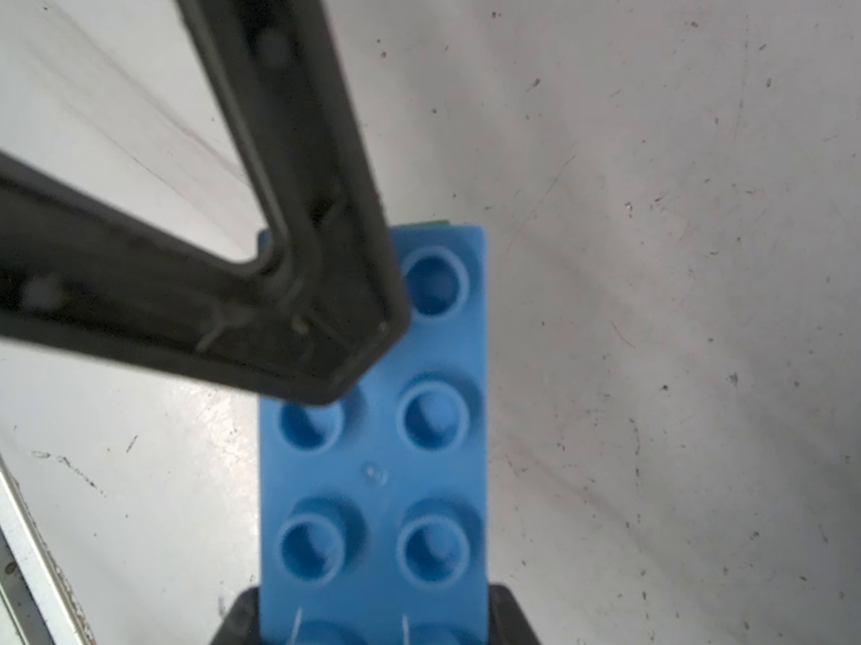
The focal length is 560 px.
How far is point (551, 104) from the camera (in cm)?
17.6
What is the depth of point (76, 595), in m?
0.185
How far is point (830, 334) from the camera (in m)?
0.169
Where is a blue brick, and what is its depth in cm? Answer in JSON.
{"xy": [373, 466], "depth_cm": 7.6}
